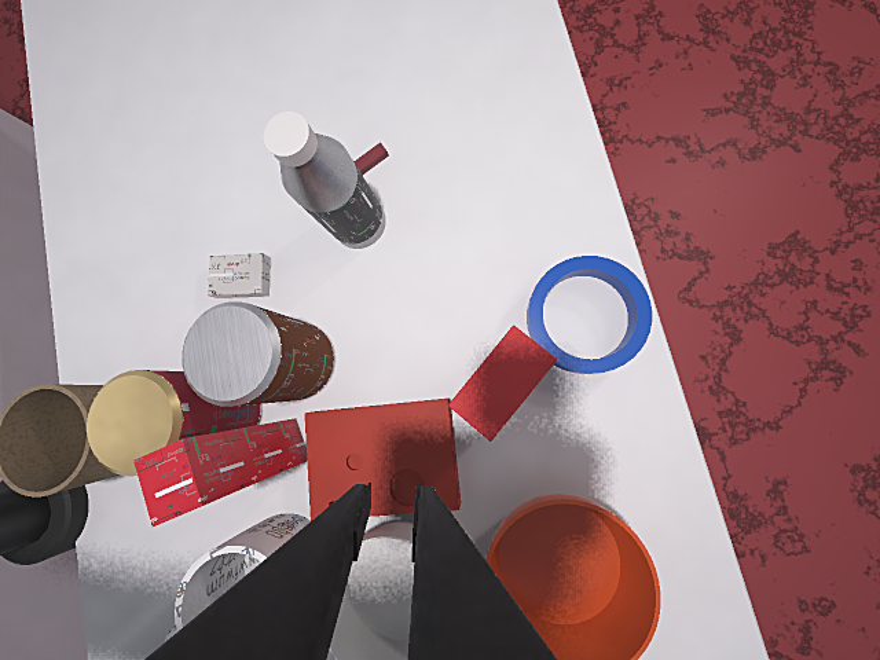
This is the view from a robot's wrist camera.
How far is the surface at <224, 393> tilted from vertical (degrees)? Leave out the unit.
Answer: 87
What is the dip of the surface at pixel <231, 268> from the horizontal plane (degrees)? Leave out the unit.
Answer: 0
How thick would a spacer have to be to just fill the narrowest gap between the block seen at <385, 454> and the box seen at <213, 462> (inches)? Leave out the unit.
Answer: 0.2
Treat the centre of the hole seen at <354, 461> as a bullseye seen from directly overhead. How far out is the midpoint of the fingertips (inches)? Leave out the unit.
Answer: 3.7
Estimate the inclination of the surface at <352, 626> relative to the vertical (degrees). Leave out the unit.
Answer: 8
